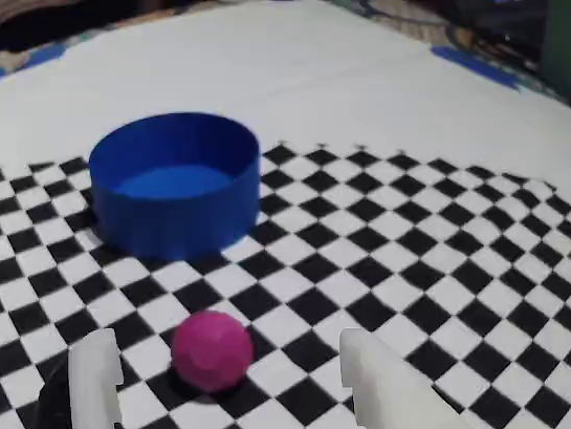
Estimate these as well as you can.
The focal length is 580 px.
* **the small faceted magenta-pink ball near (212, 351) breadth (m):** 0.032
* **viewer distance to the round blue shallow box near (176, 185) (m):** 0.360
* **distant one of the small faceted magenta-pink ball near (212, 351), the black-and-white checkered mat near (459, 263):** black-and-white checkered mat
